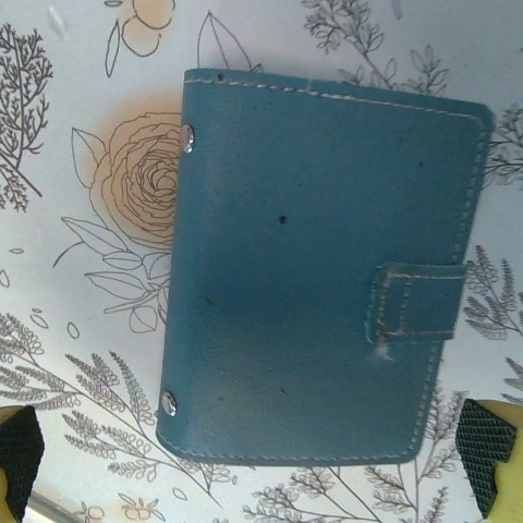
**Question:** what depth is the blue wallet at
(in mm)
**Answer:** roughly 111 mm

**Question:** Could a parallel gripper set to 50 mm close around the blue wallet?
**Answer:** no

